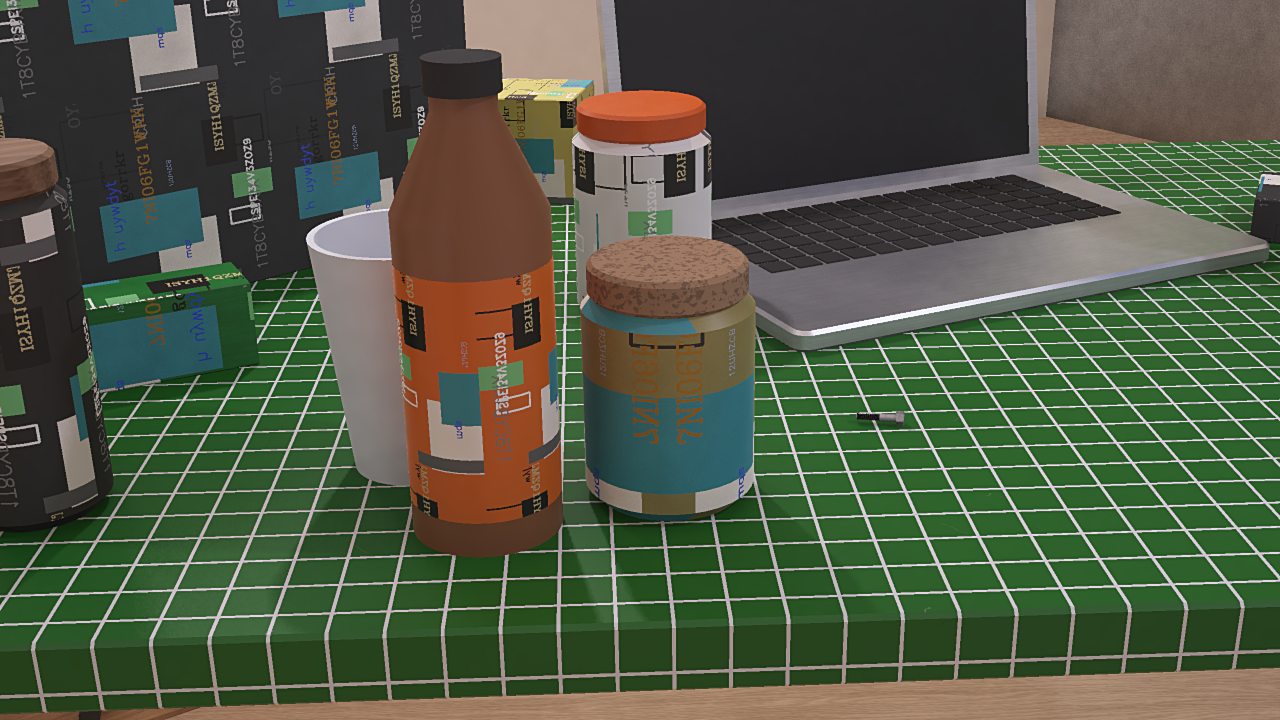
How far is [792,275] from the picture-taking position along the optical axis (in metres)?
0.88

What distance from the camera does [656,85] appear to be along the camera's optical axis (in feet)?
3.19

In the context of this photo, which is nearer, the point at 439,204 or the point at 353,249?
the point at 439,204

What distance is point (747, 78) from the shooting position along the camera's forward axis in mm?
1000

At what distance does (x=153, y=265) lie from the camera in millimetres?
878

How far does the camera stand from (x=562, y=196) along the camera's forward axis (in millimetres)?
1074

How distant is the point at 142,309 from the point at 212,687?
0.27 meters

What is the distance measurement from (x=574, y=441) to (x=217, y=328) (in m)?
0.21

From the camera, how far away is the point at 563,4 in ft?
13.08

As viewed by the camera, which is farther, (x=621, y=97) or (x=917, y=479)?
(x=621, y=97)

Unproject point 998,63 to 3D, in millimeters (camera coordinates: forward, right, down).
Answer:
(1083, 257, -212)

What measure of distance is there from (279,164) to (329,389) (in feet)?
0.69

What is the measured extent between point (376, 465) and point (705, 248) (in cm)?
17.3

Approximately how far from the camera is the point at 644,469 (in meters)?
0.61

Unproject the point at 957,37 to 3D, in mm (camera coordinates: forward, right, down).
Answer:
(1064, 223, -227)

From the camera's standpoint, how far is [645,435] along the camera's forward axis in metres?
0.61

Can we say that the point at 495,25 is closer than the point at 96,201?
No
